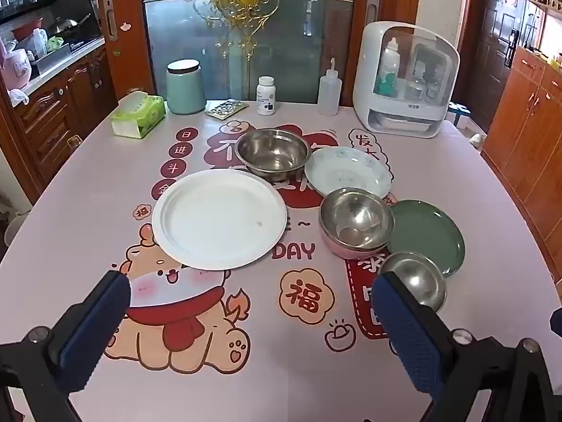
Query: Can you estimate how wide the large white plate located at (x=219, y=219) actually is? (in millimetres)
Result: 231mm
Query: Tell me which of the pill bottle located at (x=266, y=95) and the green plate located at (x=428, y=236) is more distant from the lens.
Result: the pill bottle
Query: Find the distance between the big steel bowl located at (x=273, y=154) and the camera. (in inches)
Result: 24.3in
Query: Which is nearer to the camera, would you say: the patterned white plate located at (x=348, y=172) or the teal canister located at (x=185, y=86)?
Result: the patterned white plate
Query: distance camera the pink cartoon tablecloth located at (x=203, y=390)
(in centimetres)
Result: 29.2cm
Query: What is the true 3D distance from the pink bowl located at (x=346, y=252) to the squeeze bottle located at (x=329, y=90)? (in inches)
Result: 19.8in
